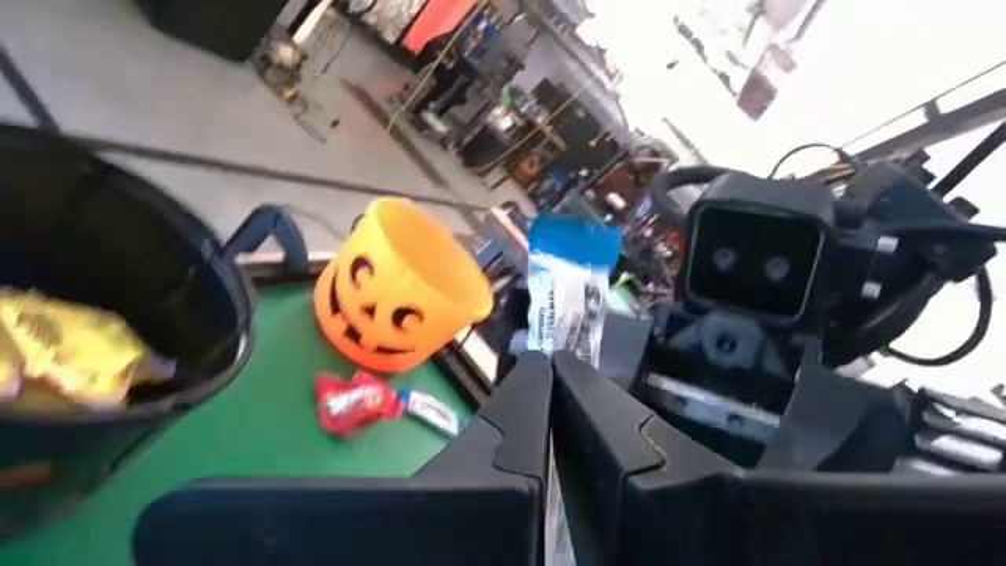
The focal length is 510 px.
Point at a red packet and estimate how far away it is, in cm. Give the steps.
Pixel: (357, 401)
Edges: (317, 407), (399, 400)
Apparent size = sqrt((399 - 317)**2 + (407 - 400)**2) = 82 px
Physical size ~ 7.4 cm
Depth = focal length * physical size / apparent size = 510 * 7.4 / 82 = 46.0 cm
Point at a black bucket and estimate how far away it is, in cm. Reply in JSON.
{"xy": [106, 246], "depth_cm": 30.1}
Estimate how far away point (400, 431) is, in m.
0.526
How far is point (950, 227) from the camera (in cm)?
20.7
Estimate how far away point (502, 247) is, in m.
1.786
